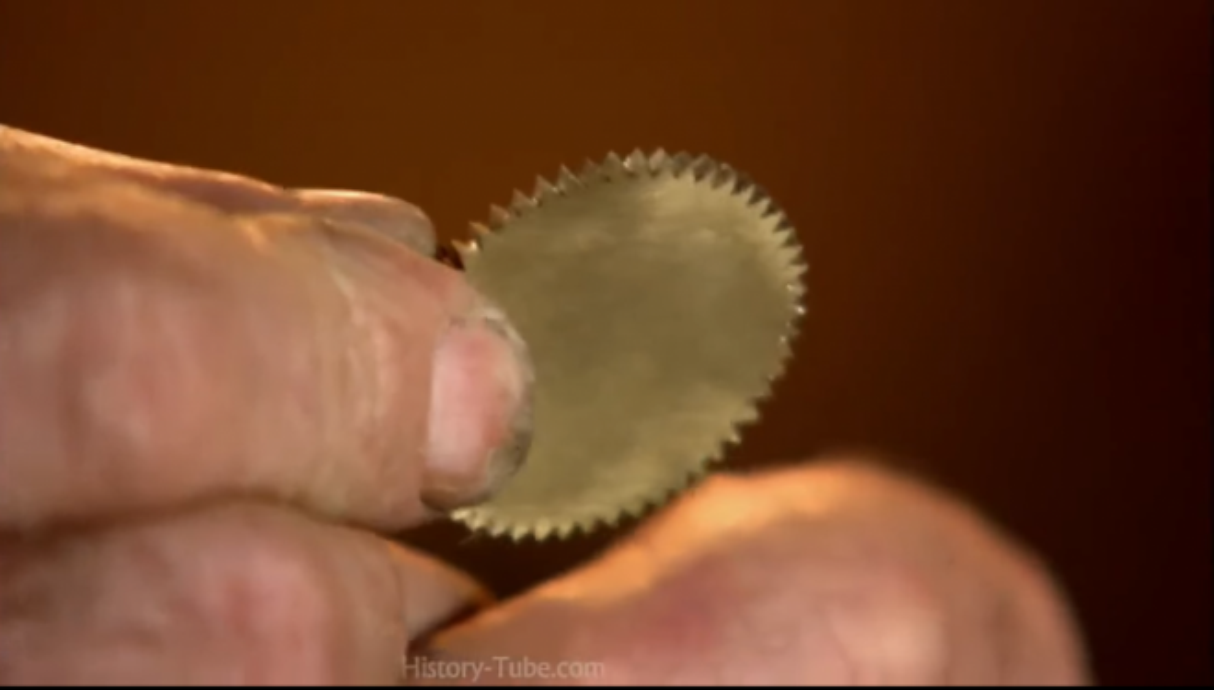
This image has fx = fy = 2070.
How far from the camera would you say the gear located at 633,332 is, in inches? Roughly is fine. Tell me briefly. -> Seen from the camera, the gear located at 633,332 lies at a depth of 5 inches.
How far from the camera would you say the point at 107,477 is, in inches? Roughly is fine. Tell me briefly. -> Seen from the camera, the point at 107,477 lies at a depth of 4 inches.
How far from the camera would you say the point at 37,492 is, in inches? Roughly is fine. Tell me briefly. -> Seen from the camera, the point at 37,492 lies at a depth of 4 inches.
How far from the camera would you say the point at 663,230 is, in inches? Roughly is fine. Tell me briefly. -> Seen from the camera, the point at 663,230 lies at a depth of 5 inches.
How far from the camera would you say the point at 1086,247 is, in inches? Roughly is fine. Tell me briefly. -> Seen from the camera, the point at 1086,247 lies at a depth of 6 inches.
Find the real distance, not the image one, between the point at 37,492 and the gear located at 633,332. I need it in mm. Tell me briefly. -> The point at 37,492 and the gear located at 633,332 sit about 37 millimeters from each other.
